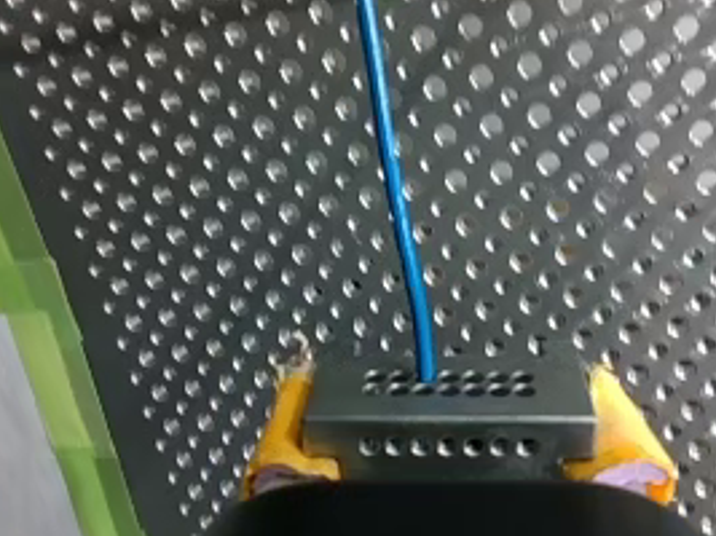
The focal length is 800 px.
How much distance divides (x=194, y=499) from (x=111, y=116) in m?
0.206

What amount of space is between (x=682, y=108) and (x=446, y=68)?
95mm

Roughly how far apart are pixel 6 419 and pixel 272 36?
0.272 meters

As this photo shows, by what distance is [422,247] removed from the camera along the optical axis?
1.172 feet

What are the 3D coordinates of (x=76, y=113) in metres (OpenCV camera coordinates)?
(-0.129, -0.071, 0.392)

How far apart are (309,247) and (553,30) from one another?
0.471ft

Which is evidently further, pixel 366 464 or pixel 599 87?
pixel 599 87

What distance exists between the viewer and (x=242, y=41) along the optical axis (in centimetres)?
35.6

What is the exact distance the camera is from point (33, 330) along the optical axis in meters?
0.443

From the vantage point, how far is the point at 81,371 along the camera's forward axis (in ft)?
1.450

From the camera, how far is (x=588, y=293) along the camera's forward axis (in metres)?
0.339

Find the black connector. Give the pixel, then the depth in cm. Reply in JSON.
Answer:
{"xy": [449, 414], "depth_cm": 11.0}

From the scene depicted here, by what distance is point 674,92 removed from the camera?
0.997ft

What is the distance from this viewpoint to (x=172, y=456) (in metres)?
0.441

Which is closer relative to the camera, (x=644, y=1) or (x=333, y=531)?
(x=333, y=531)

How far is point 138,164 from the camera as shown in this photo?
1.280 feet

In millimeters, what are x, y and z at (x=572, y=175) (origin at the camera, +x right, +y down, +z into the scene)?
(88, -38, 326)

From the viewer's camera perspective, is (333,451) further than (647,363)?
No

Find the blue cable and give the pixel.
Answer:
(392, 186)
